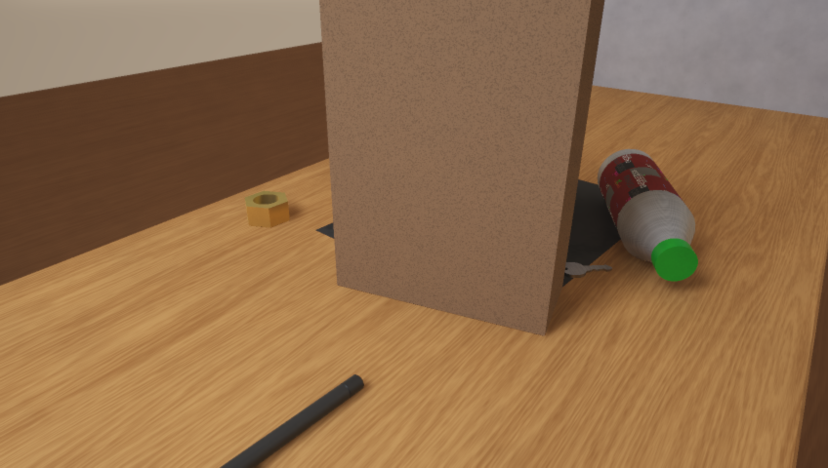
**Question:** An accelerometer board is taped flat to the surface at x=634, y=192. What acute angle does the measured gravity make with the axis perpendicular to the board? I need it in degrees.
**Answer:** 38

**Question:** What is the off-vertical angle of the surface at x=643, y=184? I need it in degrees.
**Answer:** 72

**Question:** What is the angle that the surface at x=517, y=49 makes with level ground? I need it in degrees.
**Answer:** 90

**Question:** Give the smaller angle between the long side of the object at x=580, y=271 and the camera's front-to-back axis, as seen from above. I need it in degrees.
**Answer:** 76

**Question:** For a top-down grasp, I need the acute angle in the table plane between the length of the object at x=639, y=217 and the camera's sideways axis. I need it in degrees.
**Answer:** 83

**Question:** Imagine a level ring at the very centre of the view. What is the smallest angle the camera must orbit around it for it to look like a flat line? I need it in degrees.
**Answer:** 27

